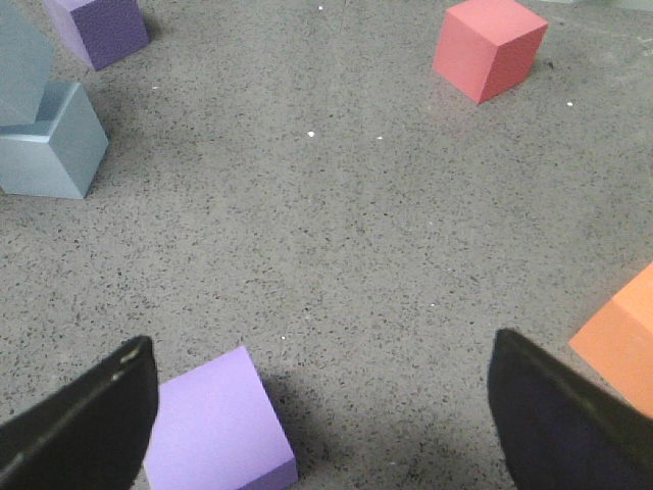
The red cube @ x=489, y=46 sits 41.0 cm from the camera.
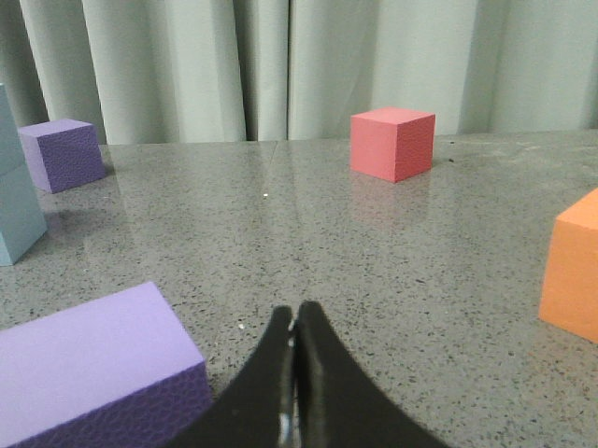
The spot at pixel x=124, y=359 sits 15.4 cm from the camera.
